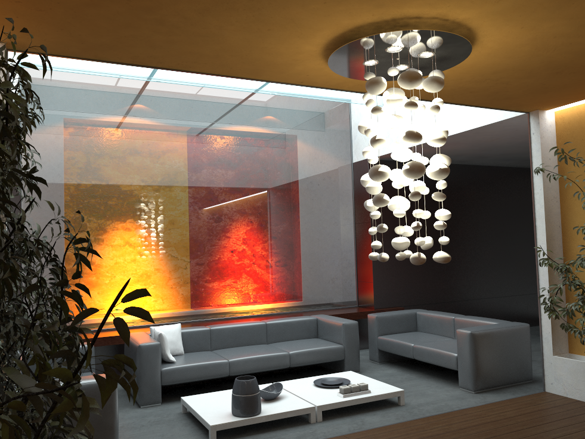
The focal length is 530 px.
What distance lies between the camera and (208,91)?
25.9ft

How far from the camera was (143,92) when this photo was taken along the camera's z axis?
24.5 ft

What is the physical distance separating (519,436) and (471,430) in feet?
1.24

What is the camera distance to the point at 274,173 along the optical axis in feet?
27.2

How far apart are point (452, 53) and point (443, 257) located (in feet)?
4.71

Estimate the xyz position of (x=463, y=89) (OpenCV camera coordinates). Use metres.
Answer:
(1.56, -1.18, 4.82)

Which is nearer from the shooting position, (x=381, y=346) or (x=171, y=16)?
(x=171, y=16)

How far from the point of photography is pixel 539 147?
5628mm

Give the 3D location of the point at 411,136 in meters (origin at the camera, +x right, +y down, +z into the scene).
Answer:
(0.77, -0.53, 3.41)

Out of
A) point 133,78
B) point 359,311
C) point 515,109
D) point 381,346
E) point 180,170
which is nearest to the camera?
point 515,109

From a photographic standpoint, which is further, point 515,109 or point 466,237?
point 466,237

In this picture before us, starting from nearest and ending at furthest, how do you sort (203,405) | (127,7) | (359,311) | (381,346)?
(127,7)
(203,405)
(381,346)
(359,311)

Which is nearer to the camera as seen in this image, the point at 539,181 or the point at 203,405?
the point at 203,405

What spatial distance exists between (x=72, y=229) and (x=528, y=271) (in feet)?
26.0

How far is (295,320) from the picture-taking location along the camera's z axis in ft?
23.2

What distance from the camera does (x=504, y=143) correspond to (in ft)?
24.6

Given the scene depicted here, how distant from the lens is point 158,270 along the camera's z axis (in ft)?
24.3

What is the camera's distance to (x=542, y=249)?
5.28 m

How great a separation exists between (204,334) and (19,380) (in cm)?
564

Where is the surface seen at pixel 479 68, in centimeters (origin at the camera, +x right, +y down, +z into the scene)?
(151, -121, 426)

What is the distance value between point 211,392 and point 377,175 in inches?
125

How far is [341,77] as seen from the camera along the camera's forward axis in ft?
14.4

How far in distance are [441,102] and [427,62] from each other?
1.12ft
